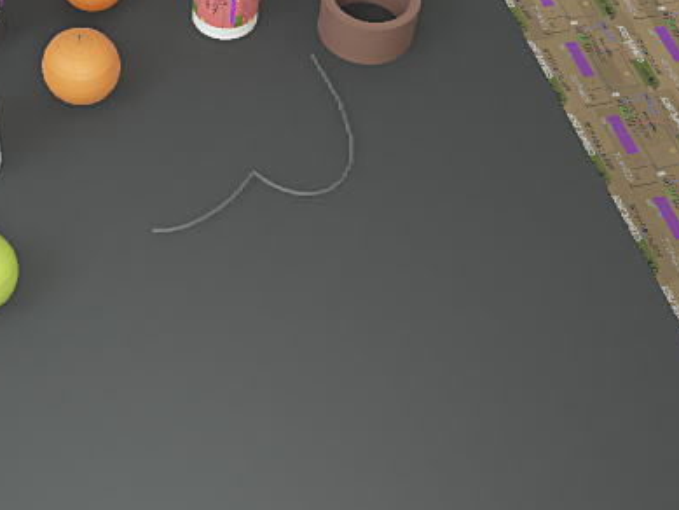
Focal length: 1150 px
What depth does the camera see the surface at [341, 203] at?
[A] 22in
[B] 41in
B
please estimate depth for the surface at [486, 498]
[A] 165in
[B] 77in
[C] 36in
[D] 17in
C
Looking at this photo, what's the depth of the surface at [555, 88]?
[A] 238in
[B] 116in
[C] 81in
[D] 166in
C
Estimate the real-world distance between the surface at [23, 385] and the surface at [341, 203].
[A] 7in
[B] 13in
B
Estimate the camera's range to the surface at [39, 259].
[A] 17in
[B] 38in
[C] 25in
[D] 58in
B
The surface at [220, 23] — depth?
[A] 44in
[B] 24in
A
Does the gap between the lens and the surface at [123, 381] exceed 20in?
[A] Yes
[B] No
A
